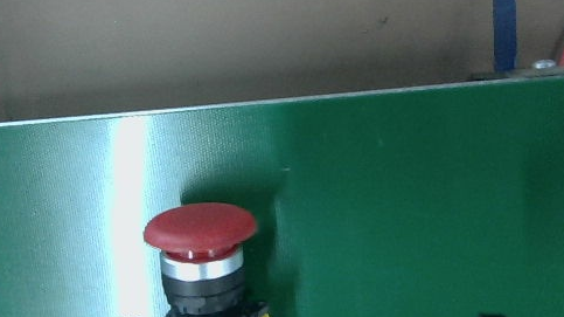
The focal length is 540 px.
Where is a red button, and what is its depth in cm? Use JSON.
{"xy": [210, 229], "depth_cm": 18.4}
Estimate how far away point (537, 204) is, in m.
0.193
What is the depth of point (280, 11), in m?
0.268
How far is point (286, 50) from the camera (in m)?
0.269
